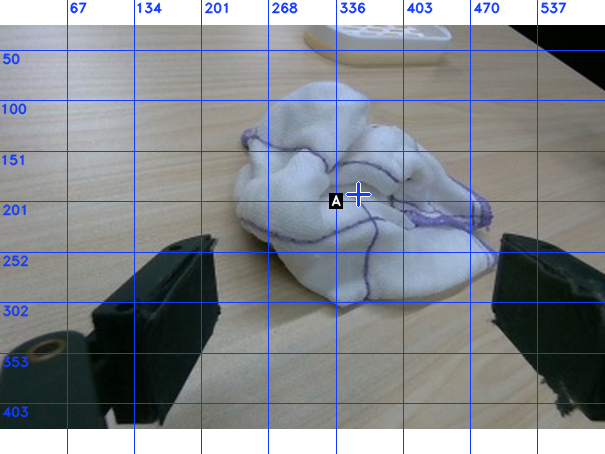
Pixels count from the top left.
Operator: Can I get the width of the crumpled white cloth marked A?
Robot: Best guess: 12.4 cm.
